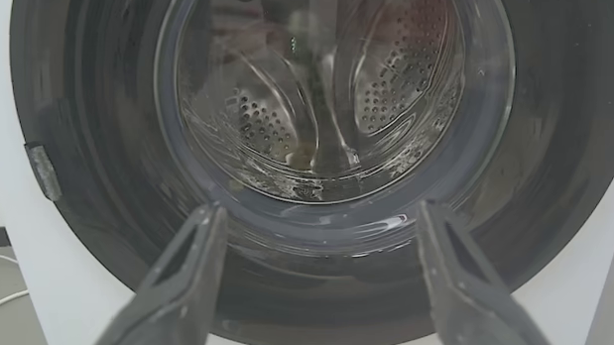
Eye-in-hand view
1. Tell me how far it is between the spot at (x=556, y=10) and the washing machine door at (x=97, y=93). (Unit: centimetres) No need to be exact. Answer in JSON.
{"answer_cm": 36}
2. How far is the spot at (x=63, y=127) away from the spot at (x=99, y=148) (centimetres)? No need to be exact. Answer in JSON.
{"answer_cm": 3}
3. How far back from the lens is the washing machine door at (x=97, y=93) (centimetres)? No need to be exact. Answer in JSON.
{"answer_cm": 39}
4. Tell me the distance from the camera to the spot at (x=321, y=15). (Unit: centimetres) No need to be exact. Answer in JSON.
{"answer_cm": 42}
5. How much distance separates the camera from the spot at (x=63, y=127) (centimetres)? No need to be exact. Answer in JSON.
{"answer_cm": 38}
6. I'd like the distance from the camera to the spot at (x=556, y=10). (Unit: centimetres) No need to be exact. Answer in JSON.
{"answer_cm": 36}
